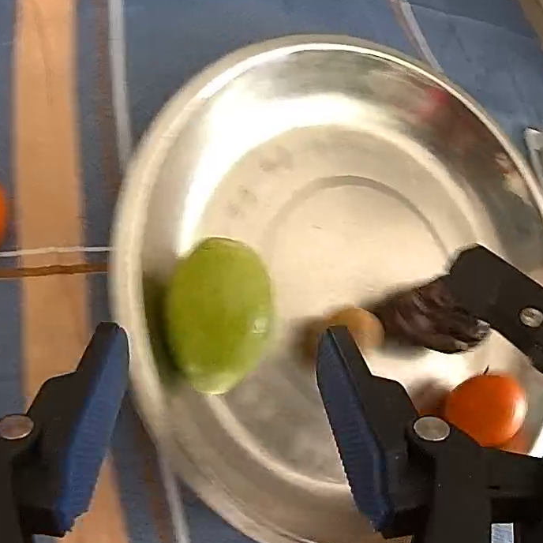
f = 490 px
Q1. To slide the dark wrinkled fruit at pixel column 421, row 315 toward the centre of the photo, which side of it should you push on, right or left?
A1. right

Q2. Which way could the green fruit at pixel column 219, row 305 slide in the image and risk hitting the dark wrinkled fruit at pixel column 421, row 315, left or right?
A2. right

